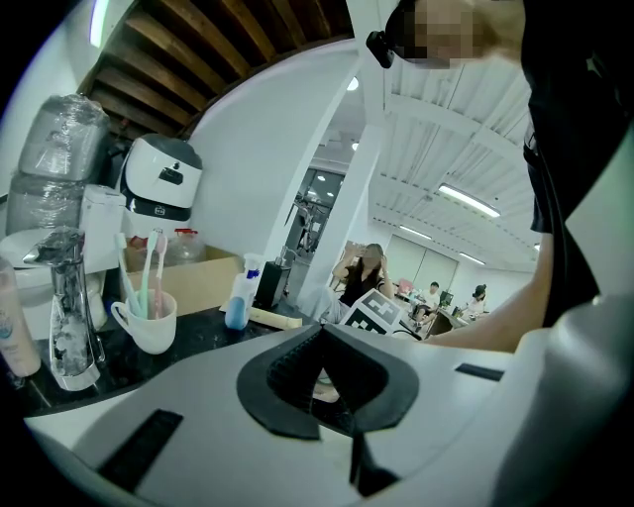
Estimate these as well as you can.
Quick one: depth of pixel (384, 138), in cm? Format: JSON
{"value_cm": 156}
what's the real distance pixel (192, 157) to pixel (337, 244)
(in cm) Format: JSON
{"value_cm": 143}
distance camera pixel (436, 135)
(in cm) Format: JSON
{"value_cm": 132}
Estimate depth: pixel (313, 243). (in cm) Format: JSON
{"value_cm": 576}
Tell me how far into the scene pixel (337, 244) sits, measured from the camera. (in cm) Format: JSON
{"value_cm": 153}
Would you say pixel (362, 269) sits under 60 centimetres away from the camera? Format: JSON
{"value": false}
